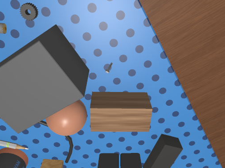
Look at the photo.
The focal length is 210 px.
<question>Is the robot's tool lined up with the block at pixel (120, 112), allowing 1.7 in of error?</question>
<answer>no</answer>
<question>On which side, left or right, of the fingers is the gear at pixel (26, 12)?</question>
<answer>left</answer>
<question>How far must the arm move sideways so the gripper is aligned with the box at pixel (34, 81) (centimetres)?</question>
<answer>left: 10.0 cm</answer>
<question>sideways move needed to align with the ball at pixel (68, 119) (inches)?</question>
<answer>left: 2.9 in</answer>
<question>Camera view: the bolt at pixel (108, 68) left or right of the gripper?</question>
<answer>left</answer>
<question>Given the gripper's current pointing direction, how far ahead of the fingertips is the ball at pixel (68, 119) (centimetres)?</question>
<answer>~18.2 cm</answer>
